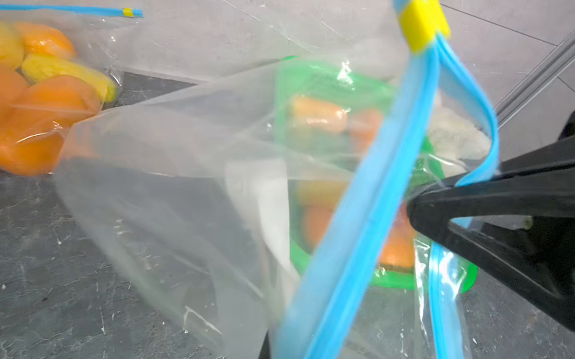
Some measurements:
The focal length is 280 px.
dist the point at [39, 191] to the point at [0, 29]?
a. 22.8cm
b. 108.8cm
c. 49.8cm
a
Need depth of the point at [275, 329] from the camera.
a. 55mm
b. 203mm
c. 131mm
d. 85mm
d
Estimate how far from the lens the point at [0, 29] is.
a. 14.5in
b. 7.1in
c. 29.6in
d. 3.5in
a
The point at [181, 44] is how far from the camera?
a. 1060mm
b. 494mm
b
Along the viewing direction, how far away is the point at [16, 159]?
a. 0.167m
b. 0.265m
b
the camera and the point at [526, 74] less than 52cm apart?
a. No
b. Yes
a
